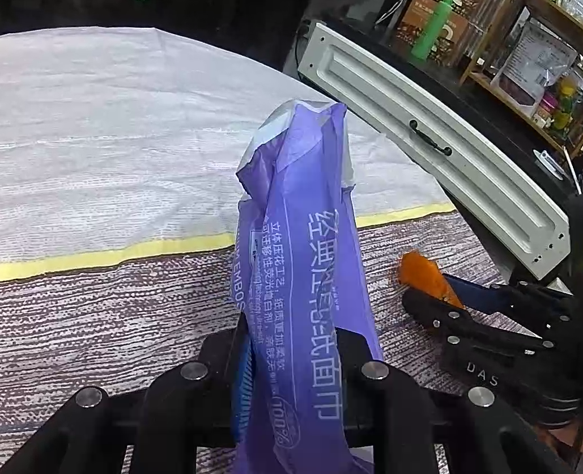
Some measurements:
**Would you say the point at (x=154, y=310) or the crumpled purple plastic tissue wrapper @ (x=306, y=290) is farther from the camera? If it isn't there, say 'none'.**
point at (x=154, y=310)

**What depth would a depth sensor at the camera report for the point at (x=294, y=66)? In cm, please. Just the number.**
127.2

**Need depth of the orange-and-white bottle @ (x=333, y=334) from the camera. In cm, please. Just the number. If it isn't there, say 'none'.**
none

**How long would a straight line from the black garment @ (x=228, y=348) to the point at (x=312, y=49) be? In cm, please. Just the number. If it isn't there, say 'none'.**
none

